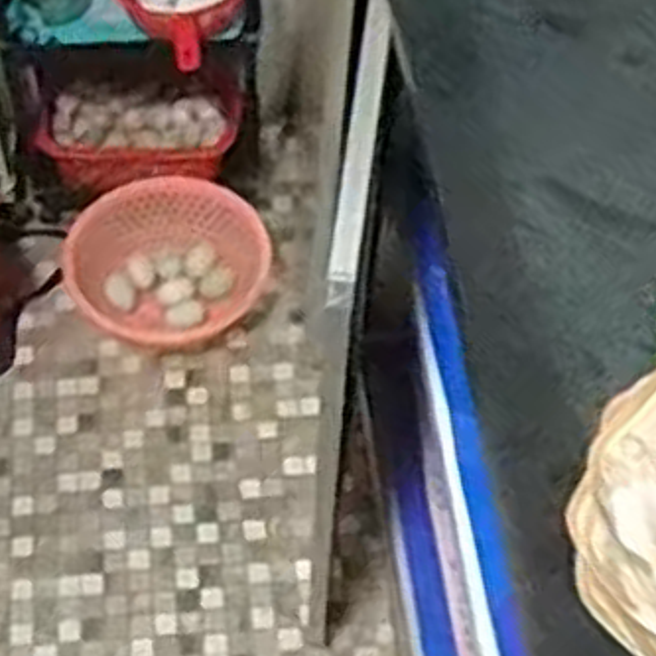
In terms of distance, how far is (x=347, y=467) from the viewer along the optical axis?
150.3 cm

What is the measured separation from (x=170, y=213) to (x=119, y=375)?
0.800ft

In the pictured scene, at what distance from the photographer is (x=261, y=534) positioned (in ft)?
5.018

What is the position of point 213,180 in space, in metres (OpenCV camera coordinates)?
(-0.161, -0.206, 1.743)

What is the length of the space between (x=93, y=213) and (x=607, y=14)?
0.952m

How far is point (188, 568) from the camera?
1.497 meters

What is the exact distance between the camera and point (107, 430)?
160.6 centimetres

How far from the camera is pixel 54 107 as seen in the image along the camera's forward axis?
1.712 m

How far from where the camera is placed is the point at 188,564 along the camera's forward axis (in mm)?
1502

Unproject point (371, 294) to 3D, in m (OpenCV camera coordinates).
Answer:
(0.048, -0.038, 1.460)

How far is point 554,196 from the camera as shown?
2.733 ft

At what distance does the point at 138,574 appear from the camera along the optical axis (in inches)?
58.63

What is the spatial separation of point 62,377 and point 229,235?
0.995 ft

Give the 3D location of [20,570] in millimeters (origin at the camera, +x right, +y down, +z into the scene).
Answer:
(-379, 299, 1482)

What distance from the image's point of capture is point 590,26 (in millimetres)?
917
